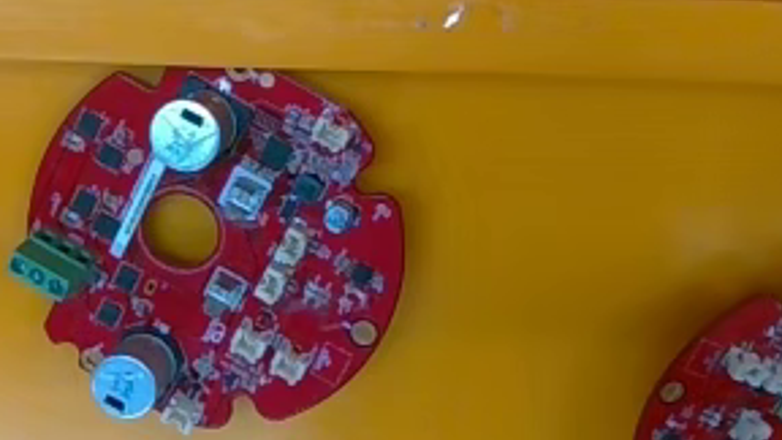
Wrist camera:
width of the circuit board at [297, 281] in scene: 9.2 centimetres.
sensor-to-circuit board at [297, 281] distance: 25.5 centimetres.
